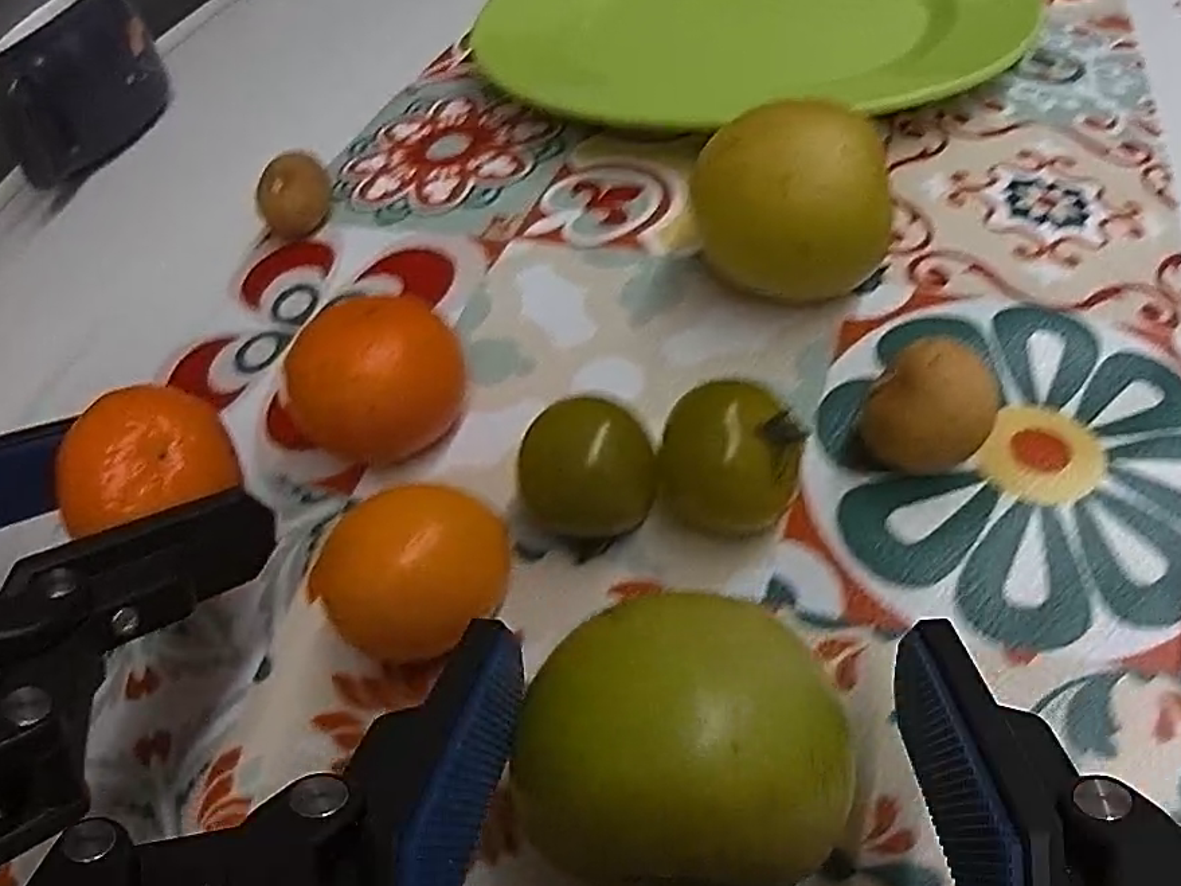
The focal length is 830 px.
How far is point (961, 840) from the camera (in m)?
0.09
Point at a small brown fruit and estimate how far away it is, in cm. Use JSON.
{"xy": [933, 408], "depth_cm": 15.5}
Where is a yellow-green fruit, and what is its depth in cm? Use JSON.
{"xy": [790, 195], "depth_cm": 17.3}
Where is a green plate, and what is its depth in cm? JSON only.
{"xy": [679, 19], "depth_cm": 30.7}
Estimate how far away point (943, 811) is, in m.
0.09
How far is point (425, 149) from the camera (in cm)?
27.6
